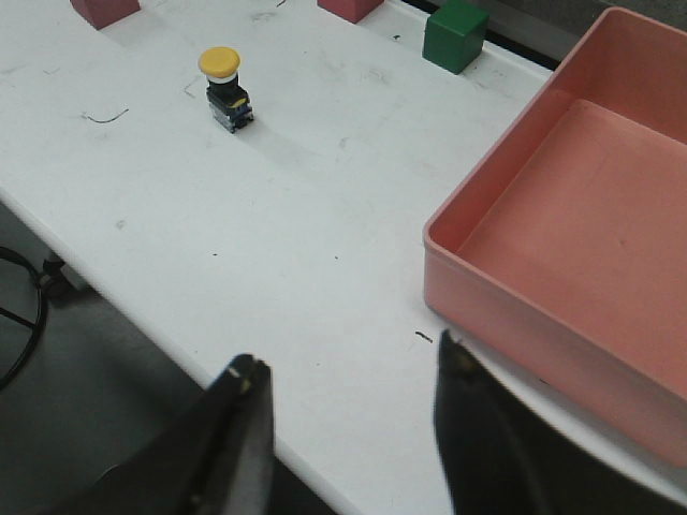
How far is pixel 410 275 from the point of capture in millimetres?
451

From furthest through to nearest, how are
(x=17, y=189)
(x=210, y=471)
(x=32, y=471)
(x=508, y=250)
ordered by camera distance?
1. (x=32, y=471)
2. (x=17, y=189)
3. (x=508, y=250)
4. (x=210, y=471)

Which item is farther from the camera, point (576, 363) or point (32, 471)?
point (32, 471)

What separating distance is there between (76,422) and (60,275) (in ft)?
1.159

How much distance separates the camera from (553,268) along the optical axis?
0.447 meters

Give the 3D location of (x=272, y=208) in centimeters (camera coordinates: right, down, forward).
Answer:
(-6.3, -3.4, 48.9)

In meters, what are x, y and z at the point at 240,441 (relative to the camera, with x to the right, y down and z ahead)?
(-0.017, 0.033, 0.089)

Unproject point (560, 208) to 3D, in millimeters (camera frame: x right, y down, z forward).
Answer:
(198, -33, 478)

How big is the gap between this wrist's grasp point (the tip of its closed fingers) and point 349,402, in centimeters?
29.1

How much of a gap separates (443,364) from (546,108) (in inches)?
16.34

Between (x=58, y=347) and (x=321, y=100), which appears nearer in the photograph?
(x=321, y=100)

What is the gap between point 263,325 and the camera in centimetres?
42.7

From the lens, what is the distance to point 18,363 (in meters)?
1.193

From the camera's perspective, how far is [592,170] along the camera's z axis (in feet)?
1.641

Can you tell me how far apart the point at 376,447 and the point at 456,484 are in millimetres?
297

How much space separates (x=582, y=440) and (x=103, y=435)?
1.033 m

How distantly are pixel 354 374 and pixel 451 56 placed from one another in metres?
0.356

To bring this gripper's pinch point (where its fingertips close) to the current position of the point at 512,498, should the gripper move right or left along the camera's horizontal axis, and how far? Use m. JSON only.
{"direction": "right", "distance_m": 0.018}

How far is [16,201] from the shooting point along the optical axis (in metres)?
0.494

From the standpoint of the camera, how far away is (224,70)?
1.573 ft

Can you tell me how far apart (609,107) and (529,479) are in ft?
1.832

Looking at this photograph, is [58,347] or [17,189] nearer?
[17,189]

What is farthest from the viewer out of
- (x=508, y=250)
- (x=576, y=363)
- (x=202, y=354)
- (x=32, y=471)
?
(x=32, y=471)

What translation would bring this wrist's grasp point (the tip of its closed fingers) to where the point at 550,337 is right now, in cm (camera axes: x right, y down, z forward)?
(13.0, 2.7, 22.1)

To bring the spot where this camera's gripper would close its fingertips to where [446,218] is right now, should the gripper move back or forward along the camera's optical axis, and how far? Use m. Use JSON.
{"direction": "forward", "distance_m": 0.262}

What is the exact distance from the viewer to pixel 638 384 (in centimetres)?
31.3

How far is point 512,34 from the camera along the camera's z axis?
58.5cm
